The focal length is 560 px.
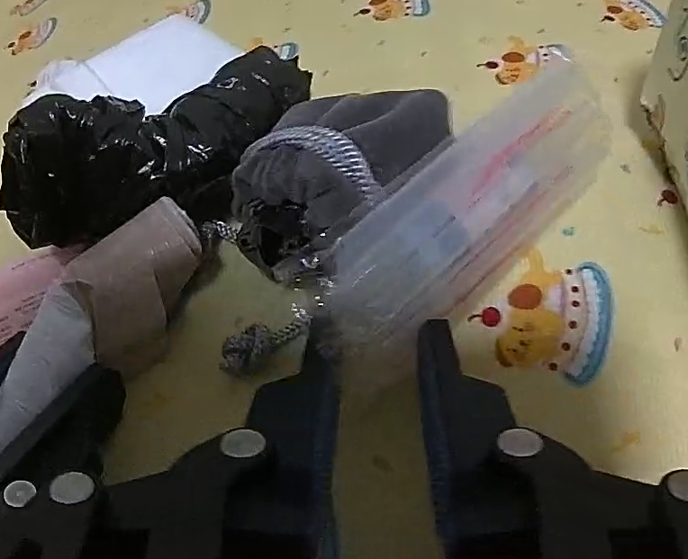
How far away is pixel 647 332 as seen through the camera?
0.129m

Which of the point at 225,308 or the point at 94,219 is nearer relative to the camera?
the point at 94,219

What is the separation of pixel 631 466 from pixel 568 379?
27mm

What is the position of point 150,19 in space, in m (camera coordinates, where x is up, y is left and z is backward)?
(0.142, 0.111, -0.274)

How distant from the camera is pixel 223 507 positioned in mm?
70

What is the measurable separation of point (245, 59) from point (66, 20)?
220 mm

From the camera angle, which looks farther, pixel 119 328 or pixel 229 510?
pixel 119 328

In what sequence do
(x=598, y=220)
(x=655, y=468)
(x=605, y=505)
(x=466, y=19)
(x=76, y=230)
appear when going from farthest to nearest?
(x=466, y=19)
(x=598, y=220)
(x=76, y=230)
(x=655, y=468)
(x=605, y=505)

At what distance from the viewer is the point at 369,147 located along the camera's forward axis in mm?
127

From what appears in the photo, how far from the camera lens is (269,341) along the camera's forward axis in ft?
0.474

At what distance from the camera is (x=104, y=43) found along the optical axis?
26.5 centimetres

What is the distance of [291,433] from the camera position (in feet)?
0.288

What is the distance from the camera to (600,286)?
0.139 metres

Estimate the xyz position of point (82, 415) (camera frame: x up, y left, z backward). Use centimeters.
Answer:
(-3.3, 6.0, -11.5)

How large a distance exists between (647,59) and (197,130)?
0.593ft

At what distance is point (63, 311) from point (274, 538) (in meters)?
0.083

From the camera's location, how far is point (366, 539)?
0.367 ft

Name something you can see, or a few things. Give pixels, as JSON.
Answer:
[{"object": "clear zip bag", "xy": [472, 200]}]
